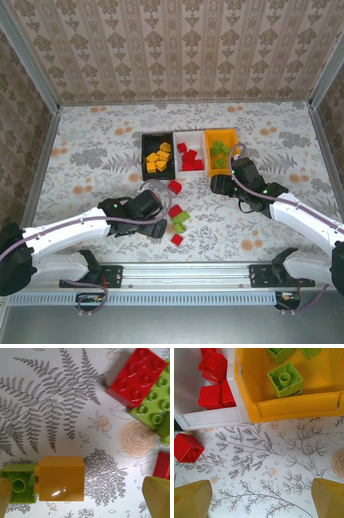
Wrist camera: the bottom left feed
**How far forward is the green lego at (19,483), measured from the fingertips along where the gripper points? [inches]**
1.1 inches.

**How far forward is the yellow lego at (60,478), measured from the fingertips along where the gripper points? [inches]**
0.6 inches.

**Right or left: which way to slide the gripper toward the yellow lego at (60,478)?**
Left.

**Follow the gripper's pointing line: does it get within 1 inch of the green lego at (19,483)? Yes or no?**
No.

